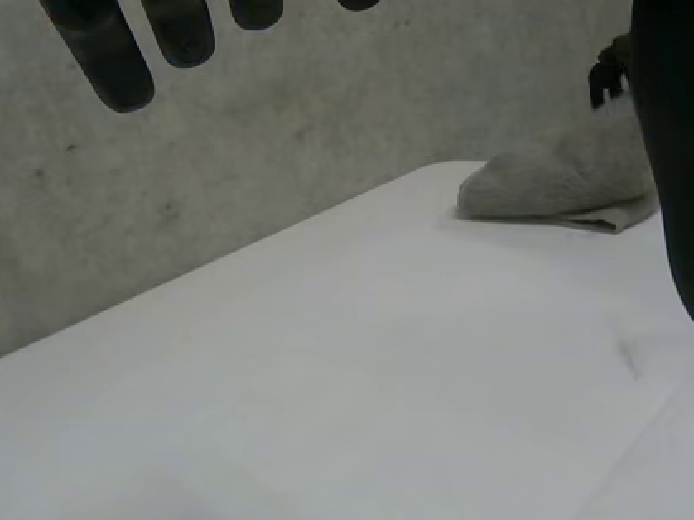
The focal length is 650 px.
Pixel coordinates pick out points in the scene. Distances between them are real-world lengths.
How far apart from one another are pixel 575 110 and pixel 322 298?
90.3 cm

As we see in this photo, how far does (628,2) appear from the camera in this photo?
1.361 metres

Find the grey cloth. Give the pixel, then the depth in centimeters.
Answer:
(562, 182), 59.0 centimeters

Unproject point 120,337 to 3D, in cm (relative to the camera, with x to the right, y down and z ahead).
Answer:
(-20.6, 7.0, 60.4)

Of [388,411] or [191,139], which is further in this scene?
[191,139]

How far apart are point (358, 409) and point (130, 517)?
0.454 feet

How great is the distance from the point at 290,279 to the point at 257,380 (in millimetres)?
192

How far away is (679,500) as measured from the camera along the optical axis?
0.902 ft

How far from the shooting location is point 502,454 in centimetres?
33.0

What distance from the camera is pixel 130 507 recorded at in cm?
35.8

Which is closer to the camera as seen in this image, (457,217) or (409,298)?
(409,298)

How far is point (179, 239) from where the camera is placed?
741mm

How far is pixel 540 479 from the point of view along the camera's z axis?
1.008 feet

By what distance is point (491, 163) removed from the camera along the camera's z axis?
2.247 ft

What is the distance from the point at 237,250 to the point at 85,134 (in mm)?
215

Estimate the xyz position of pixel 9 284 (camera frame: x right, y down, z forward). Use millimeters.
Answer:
(-321, 23, 631)

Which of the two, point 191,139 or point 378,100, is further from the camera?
point 378,100

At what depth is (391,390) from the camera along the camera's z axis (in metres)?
0.409
